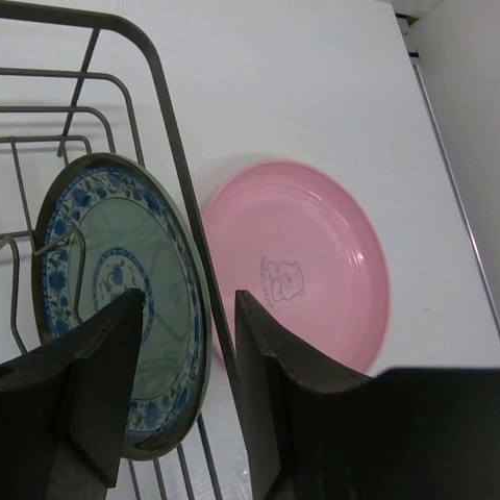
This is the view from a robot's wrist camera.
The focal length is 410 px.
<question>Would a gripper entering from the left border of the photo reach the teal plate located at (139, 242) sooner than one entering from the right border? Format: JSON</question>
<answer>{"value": "yes"}</answer>
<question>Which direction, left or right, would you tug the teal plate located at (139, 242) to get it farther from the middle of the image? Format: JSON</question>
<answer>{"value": "left"}</answer>
